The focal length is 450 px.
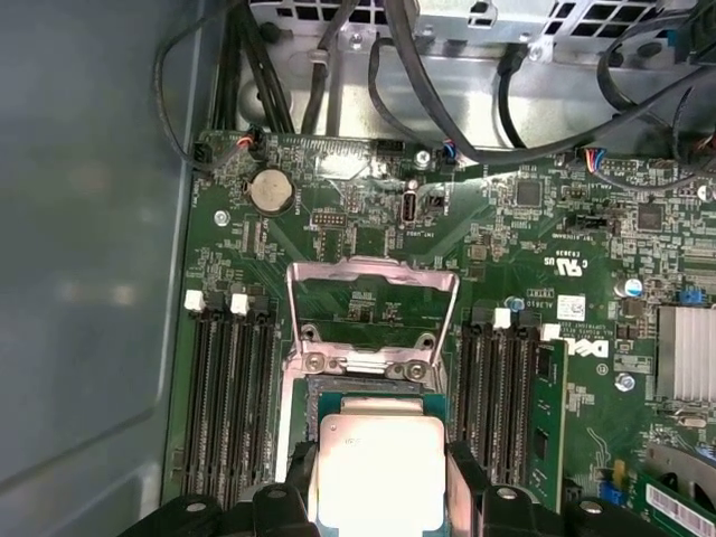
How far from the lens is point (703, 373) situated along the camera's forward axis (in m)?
0.190

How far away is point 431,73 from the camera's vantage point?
232mm

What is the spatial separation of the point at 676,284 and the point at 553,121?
0.326ft

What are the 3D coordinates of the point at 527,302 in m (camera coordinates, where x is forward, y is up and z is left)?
(0.208, -0.014, -0.081)

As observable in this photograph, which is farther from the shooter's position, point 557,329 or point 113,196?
point 557,329

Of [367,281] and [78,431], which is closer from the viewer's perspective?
[78,431]

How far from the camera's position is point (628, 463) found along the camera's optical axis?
0.201 metres

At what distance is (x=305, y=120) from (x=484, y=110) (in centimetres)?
9.3

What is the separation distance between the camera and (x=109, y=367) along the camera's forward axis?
16.0 centimetres

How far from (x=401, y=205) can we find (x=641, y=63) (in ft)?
0.495

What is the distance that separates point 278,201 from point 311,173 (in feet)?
0.073

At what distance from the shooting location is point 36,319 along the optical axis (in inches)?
4.83

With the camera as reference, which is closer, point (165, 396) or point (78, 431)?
point (78, 431)

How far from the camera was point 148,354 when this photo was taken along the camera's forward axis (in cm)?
18.9

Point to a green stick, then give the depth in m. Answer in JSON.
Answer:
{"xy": [546, 414], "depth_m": 0.185}

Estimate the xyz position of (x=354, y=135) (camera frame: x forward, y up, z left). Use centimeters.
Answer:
(22.9, 7.1, 0.1)

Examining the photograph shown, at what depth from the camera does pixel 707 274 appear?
20.7 centimetres

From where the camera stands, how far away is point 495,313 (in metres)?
0.190
